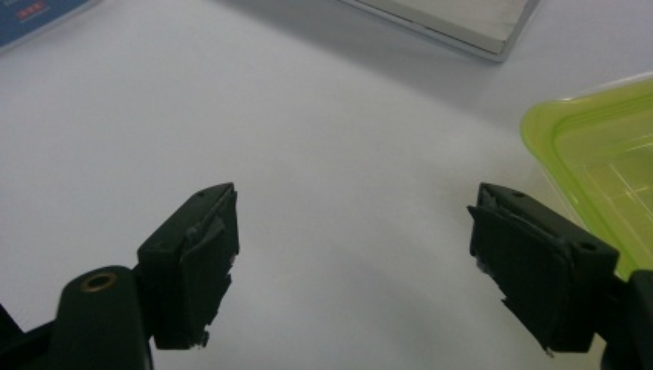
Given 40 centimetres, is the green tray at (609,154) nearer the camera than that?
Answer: Yes.
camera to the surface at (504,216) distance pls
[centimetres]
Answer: The depth is 8 centimetres.
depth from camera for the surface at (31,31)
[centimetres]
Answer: 26 centimetres or so.
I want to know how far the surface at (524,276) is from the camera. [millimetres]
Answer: Estimated at 76 millimetres.
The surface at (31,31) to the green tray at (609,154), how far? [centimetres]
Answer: It comes to 40 centimetres.
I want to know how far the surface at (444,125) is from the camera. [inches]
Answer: Its depth is about 8 inches.
